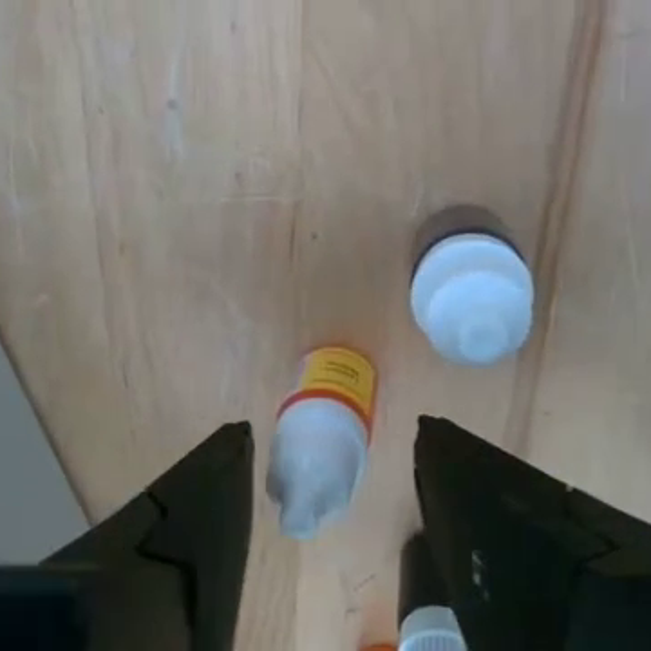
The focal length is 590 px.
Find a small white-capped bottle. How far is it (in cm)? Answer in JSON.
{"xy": [328, 407], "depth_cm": 10.2}
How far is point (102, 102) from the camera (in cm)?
11.9
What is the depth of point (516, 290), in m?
0.078
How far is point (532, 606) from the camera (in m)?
0.066
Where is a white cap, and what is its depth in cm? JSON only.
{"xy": [472, 290], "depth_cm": 7.9}
